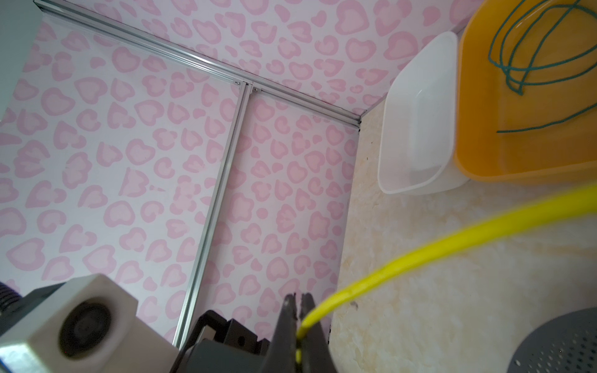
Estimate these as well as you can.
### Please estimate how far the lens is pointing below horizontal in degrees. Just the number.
14

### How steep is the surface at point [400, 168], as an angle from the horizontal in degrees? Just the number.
80

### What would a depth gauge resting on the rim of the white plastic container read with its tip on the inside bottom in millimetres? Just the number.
68

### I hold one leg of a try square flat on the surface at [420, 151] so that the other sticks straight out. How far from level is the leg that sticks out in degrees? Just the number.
87

